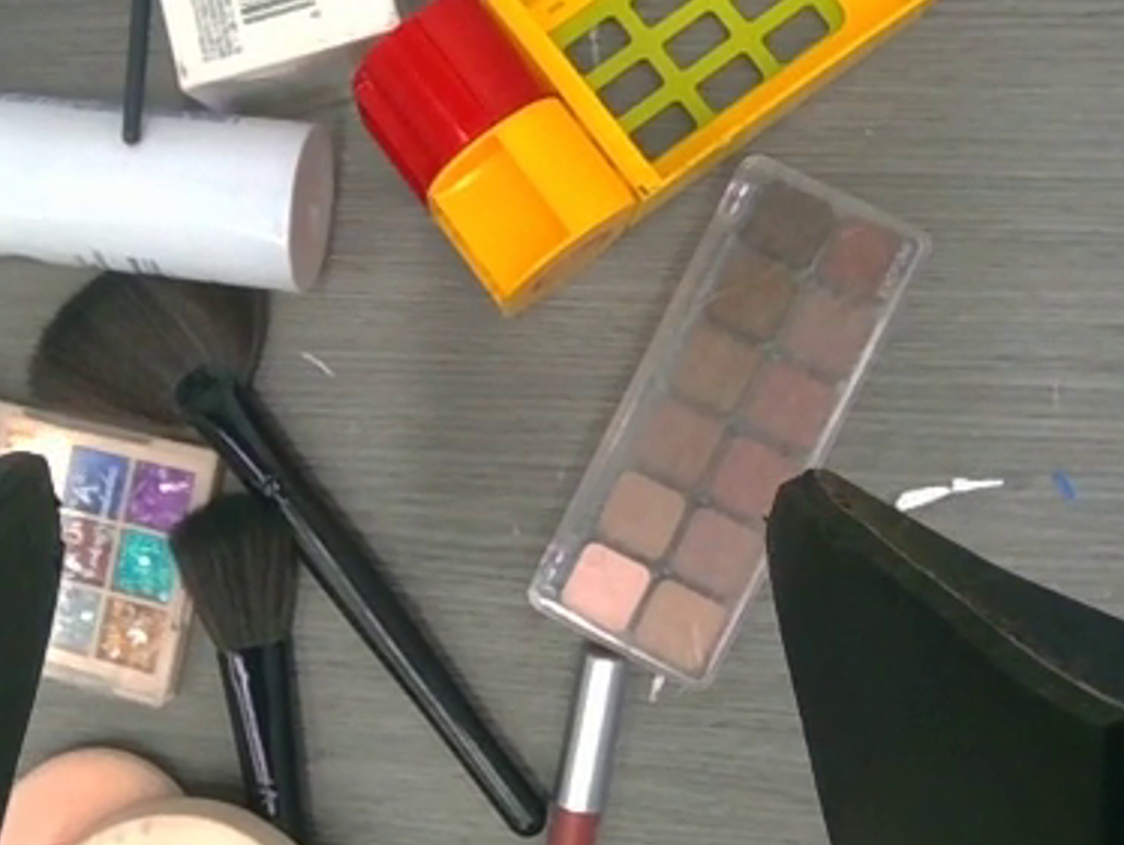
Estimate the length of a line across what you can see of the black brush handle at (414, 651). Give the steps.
Real size ≈ 14.9 cm
Endpoints: (195, 374), (546, 817)
Apparent size = √((546 − 195)² + (817 − 374)²) = 565 px
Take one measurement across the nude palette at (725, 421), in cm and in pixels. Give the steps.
Real size ≈ 13.0 cm
Endpoints: (612, 648), (840, 193)
Apparent size = √((840 − 612)² + (648 − 193)²) = 509 px
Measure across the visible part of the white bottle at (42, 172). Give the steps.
Real size ≈ 4.0 cm
Endpoints: (34, 256), (49, 101)
Apparent size = √((49 − 34)² + (256 − 101)²) = 156 px
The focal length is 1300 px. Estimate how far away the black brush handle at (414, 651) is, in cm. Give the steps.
Distance from the camera = focal length × real size ÷ apparent size = 1300 × 14.9 ÷ 565 = 34.3 cm
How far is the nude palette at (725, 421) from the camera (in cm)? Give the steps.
Distance from the camera = focal length × real size ÷ apparent size = 1300 × 13.0 ÷ 509 = 33.2 cm
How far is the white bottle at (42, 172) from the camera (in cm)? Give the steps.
Distance from the camera = focal length × real size ÷ apparent size = 1300 × 4.0 ÷ 156 = 33.3 cm
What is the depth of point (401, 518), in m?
0.352
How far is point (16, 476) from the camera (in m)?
0.138
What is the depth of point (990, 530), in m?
0.330
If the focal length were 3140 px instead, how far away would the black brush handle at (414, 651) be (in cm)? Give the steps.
Distance from the camera = focal length × real size ÷ apparent size = 3140 × 14.9 ÷ 565 = 82.8 cm
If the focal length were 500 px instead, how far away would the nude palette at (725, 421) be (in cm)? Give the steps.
Distance from the camera = focal length × real size ÷ apparent size = 500 × 13.0 ÷ 509 = 12.8 cm
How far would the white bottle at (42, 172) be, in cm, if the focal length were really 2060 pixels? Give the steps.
Distance from the camera = focal length × real size ÷ apparent size = 2060 × 4.0 ÷ 156 = 52.8 cm
